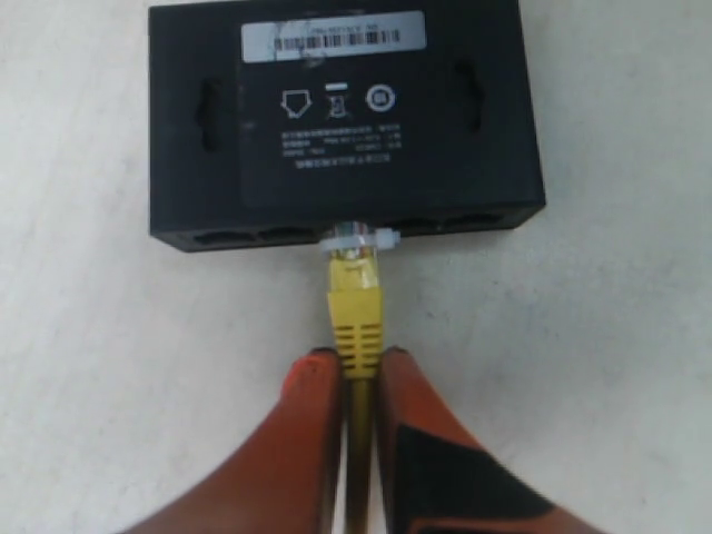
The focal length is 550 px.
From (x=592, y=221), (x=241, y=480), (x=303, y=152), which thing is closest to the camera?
(x=241, y=480)

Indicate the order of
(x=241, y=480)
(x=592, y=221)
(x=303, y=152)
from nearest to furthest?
(x=241, y=480) → (x=303, y=152) → (x=592, y=221)

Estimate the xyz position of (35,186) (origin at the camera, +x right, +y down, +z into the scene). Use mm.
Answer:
(-80, -14, 138)

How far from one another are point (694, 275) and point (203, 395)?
12.0cm

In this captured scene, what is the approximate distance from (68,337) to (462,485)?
103 mm

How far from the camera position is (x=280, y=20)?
4.64 inches

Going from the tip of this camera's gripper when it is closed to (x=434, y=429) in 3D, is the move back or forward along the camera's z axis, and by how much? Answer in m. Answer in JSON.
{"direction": "back", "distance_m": 0.036}

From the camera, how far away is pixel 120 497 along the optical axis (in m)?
0.125

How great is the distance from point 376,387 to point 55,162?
0.098 metres

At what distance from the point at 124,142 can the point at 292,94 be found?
0.053 m

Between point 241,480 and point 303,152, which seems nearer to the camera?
point 241,480

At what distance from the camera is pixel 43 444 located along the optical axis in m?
0.127

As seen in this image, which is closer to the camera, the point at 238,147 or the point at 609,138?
the point at 238,147

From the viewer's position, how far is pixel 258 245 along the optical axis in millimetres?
131

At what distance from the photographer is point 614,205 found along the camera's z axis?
0.135 meters

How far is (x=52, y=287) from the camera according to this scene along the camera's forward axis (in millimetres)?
134

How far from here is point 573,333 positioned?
0.130m

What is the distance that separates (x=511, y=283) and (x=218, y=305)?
0.071 metres

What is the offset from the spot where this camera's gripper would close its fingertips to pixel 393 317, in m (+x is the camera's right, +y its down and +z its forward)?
(0.008, -0.014, 0.011)

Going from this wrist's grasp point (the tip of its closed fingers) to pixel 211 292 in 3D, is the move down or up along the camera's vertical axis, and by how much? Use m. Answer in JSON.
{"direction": "up", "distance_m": 0.020}

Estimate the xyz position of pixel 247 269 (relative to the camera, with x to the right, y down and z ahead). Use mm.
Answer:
(-26, 7, 134)

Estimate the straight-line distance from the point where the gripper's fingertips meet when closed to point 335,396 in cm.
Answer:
1.9

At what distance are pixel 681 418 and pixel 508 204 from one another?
67 millimetres

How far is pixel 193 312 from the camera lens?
0.132 metres

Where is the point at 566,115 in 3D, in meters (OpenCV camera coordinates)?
(0.054, -0.032, 0.140)

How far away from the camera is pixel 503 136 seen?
0.112 metres
